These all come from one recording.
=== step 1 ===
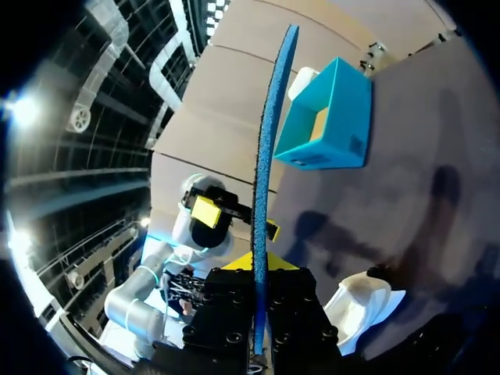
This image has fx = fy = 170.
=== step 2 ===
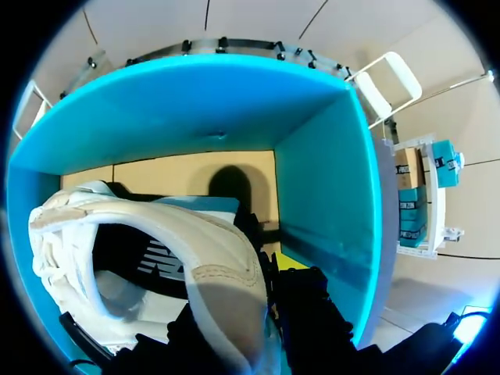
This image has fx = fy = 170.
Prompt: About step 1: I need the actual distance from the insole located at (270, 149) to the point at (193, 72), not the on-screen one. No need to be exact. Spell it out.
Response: Two hundred three centimetres.

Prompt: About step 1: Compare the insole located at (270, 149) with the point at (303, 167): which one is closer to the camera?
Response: The insole located at (270, 149).

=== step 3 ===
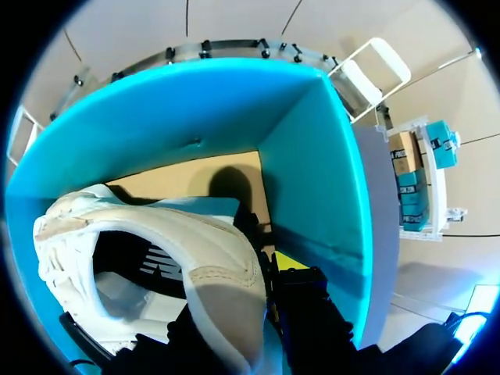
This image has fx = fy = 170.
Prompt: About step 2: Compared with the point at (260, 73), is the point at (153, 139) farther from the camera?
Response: Yes.

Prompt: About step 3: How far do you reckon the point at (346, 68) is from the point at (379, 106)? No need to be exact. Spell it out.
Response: One hundred fifteen centimetres.

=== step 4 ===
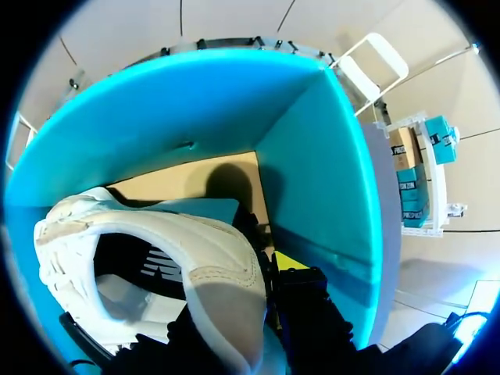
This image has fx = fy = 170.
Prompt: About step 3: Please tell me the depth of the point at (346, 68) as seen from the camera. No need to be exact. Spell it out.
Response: Seventy-eight centimetres.

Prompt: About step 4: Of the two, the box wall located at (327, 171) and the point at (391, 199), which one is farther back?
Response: The point at (391, 199).

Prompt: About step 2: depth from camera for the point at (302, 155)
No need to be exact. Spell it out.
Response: Fourteen centimetres.

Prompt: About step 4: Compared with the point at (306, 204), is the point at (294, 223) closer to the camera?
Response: No.

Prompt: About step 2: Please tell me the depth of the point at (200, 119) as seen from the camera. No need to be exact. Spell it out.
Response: Ten centimetres.

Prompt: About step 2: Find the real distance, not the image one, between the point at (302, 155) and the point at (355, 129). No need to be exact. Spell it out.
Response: Six centimetres.

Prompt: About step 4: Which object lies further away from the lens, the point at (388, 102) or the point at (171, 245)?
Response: The point at (388, 102).

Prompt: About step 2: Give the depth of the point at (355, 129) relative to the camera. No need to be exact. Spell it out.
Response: Eight centimetres.

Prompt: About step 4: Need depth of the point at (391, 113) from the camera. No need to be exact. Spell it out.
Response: One hundred thirty-six centimetres.

